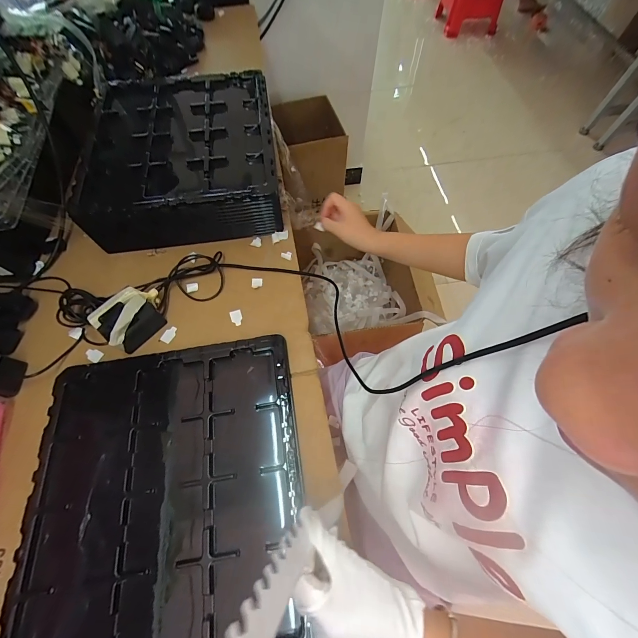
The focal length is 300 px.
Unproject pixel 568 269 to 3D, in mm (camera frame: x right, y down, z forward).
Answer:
(172, -34, 206)

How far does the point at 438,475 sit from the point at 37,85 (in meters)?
0.855

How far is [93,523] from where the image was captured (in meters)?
0.458

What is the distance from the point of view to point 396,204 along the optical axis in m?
1.642

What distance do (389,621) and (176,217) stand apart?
1.920 feet

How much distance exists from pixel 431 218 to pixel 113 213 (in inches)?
68.99

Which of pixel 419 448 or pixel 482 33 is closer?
pixel 419 448

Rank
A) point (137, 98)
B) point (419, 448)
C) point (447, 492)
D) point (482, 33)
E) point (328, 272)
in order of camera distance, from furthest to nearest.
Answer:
point (482, 33) → point (328, 272) → point (137, 98) → point (419, 448) → point (447, 492)

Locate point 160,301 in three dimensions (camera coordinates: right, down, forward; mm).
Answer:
(-267, -29, 504)

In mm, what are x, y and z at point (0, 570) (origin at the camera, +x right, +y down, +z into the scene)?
(-376, 298, 353)

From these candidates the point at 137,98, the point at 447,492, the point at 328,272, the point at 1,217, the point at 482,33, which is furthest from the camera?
the point at 482,33

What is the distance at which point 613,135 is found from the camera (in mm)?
1559

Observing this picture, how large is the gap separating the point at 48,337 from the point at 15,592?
0.326m

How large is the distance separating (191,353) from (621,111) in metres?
2.343

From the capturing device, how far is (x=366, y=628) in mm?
262

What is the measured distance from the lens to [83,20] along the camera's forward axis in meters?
0.759

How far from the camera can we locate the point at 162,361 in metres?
0.448

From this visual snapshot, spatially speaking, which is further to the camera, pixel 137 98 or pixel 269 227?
pixel 137 98

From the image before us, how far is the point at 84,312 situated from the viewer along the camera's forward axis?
0.478 metres

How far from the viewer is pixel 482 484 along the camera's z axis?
0.777 feet

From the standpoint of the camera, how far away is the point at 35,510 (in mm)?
364

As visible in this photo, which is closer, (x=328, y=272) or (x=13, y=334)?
(x=13, y=334)

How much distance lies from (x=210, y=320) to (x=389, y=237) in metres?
0.341
